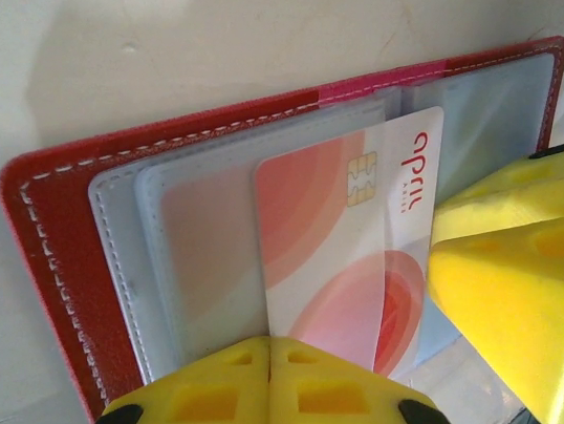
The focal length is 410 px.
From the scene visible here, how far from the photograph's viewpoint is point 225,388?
7.1 cm

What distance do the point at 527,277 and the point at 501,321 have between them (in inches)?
0.49

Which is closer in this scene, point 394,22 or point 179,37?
point 179,37

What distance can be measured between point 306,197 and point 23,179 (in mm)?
51

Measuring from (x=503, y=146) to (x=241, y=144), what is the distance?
0.307ft

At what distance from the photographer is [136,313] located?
73 mm

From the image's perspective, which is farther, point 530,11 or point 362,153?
point 530,11

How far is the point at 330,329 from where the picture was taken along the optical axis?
10.4 centimetres

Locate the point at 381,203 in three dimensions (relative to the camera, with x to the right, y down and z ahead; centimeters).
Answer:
(2.4, -0.2, 10.0)

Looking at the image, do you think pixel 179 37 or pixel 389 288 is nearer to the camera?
pixel 179 37

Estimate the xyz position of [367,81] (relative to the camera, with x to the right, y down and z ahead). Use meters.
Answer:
(0.019, -0.029, 0.092)

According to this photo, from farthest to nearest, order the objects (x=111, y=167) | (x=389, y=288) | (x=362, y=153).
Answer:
(x=389, y=288)
(x=362, y=153)
(x=111, y=167)

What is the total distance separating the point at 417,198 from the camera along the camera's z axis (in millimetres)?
108

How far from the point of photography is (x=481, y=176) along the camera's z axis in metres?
0.127

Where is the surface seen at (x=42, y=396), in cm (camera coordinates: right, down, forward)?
(-4.5, 3.5, 7.5)

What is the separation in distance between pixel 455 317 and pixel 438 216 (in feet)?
0.102

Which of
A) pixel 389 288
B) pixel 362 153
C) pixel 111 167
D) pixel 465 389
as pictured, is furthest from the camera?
pixel 465 389

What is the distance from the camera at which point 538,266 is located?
77 millimetres

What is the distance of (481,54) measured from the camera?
4.49 inches

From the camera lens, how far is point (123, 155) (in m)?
0.066

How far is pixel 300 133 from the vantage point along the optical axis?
0.264ft

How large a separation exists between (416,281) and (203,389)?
73 mm

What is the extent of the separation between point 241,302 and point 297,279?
0.045 ft
